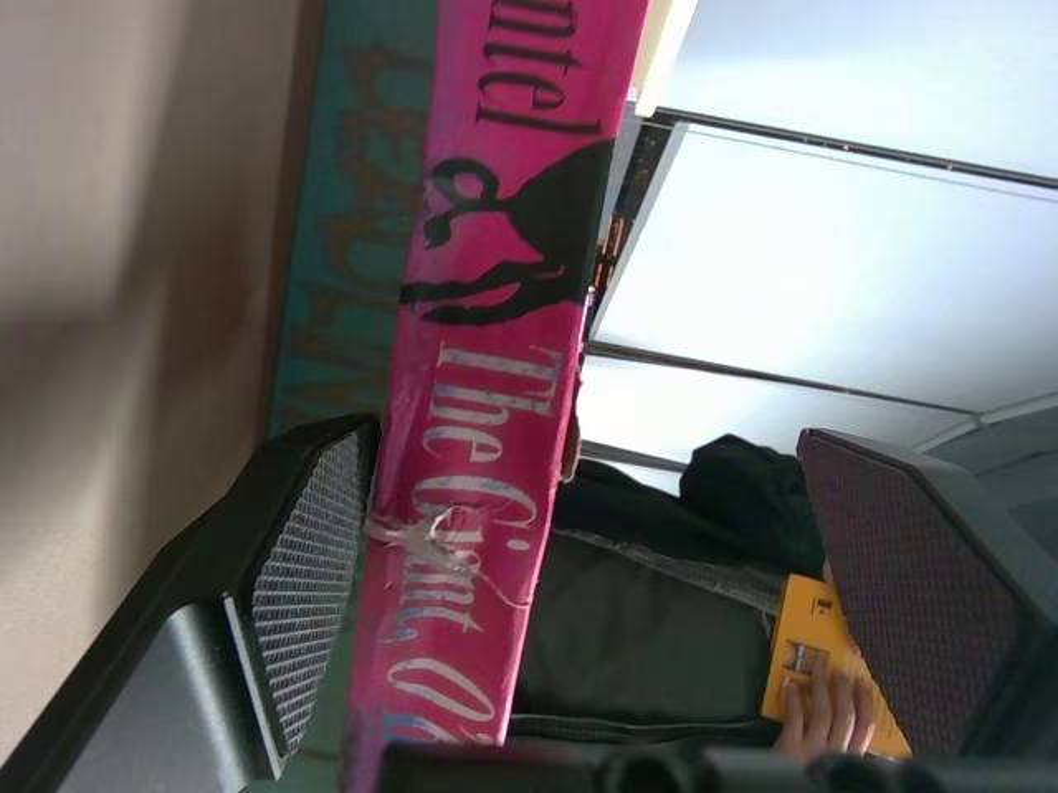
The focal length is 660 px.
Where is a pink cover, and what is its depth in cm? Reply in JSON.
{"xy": [531, 78], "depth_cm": 8.5}
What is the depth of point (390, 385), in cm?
9.8
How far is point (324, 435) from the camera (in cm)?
8.6
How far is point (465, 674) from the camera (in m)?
0.099
